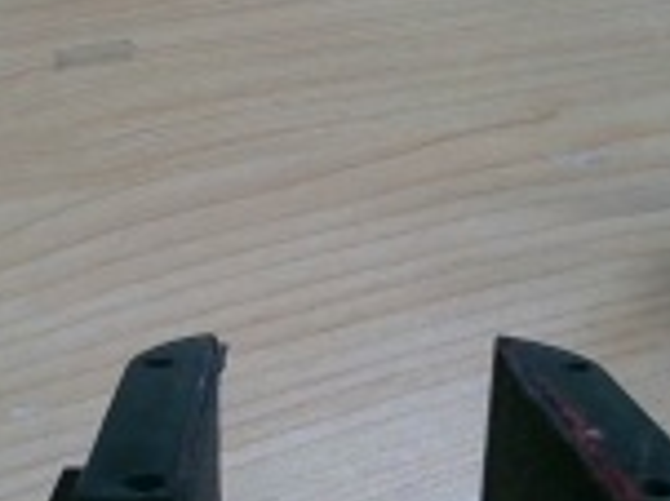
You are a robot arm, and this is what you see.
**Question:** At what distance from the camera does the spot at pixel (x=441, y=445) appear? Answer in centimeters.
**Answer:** 25.1 cm.

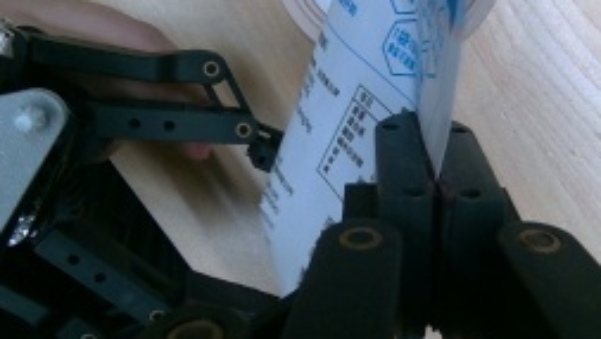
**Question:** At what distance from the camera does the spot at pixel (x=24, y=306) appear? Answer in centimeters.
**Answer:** 15.6 cm.

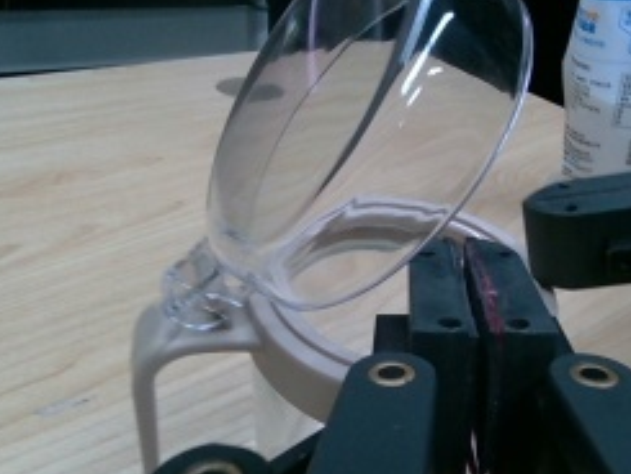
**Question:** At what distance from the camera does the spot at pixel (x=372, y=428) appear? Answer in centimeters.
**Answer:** 6.0 cm.

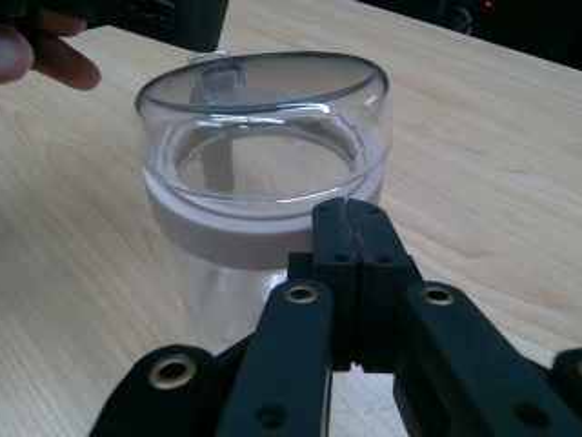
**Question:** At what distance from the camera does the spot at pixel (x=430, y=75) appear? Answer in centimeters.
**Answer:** 39.1 cm.

